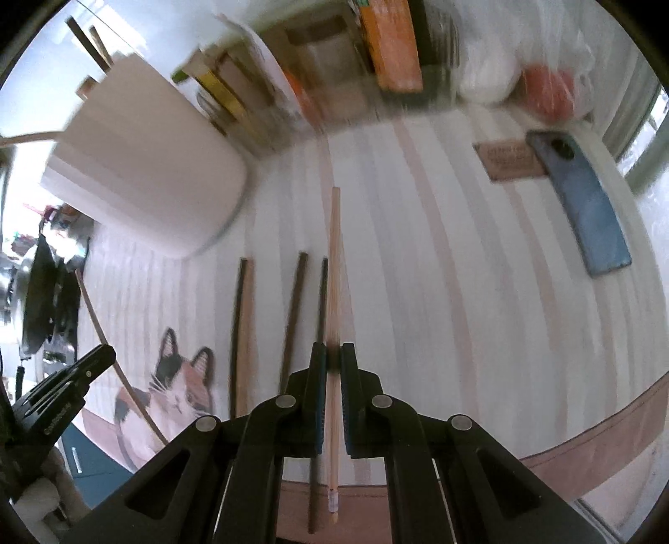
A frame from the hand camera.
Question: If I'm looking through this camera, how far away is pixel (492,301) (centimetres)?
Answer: 14.2cm

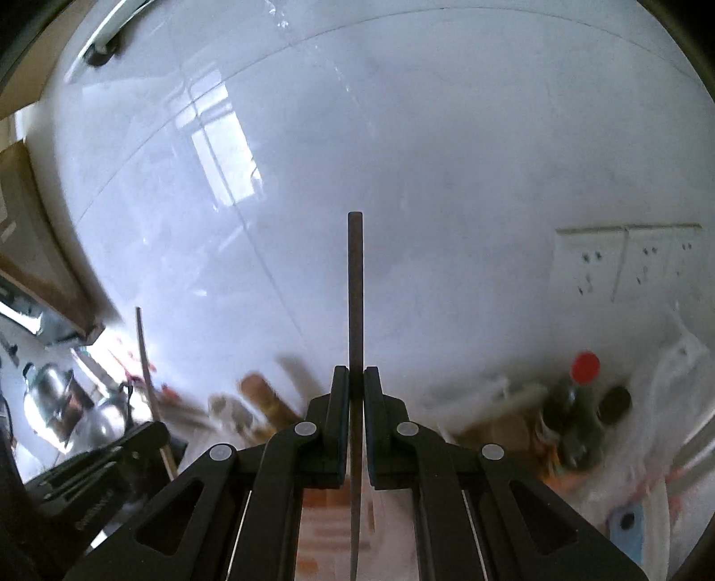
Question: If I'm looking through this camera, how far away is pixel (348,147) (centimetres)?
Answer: 18.1cm

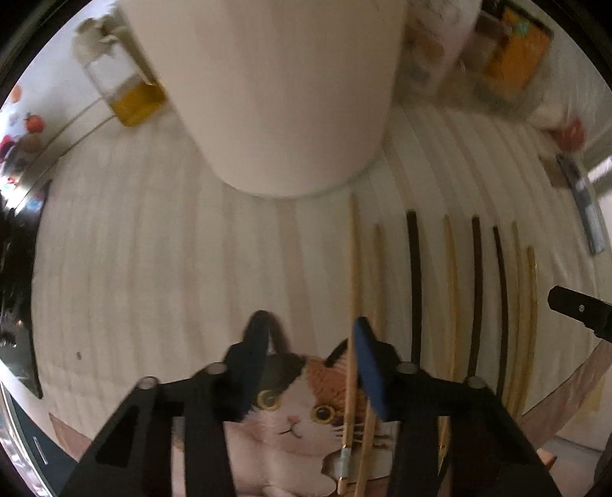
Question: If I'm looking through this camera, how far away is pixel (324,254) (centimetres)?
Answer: 15.5cm

